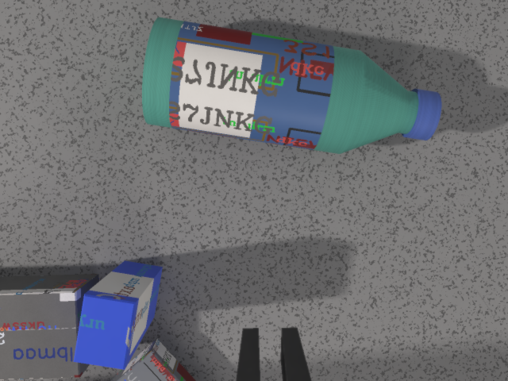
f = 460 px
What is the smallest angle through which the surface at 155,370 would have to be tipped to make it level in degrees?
0
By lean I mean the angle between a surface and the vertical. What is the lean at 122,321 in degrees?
90
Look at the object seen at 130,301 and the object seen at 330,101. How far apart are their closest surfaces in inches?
4
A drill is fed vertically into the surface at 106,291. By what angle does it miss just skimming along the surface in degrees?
0
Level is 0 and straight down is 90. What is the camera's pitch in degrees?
86
